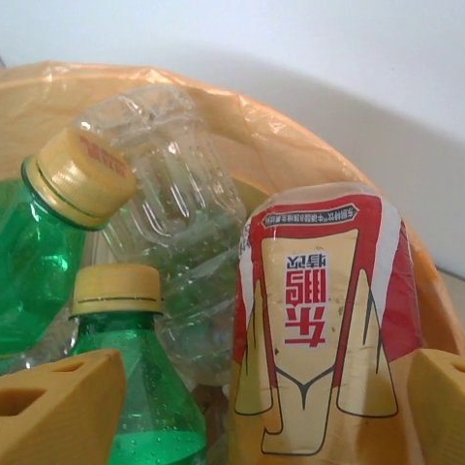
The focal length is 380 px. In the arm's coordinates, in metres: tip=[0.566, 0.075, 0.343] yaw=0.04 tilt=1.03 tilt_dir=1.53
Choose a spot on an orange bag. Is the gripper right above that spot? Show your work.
Orange bag: pixel (15, 81)
Going straight down, the gripper lands at: (258, 381)
Gap right in the picture ≈ -0.106 m
Gap up in the picture ≈ 0.117 m
Picture right, in the arm's axes = (cos(yaw), sin(yaw)) = (cos(0.04), sin(0.04)) = (0.999, 0.040)
Picture up, in the arm's axes = (-sin(yaw), cos(yaw)) = (-0.040, 0.999)
Move = gap right × picture right + gap up × picture up = -0.106 × (0.999, 0.040) + 0.117 × (-0.040, 0.999) = (-0.111, 0.113) m
New position = tip + move = (0.566, 0.075) + (-0.111, 0.113) = (0.455, 0.188) m
Distance to move = √((-0.111)² + 0.113²) = 0.158 m
Lined up (within 0.02 m)? 0.158 ≥ 0.02, so no
